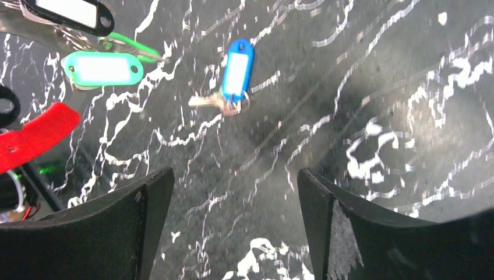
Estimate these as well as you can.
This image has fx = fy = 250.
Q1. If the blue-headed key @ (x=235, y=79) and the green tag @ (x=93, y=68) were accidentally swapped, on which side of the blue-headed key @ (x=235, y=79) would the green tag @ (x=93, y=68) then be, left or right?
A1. right

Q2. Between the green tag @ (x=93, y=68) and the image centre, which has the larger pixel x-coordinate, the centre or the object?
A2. the centre

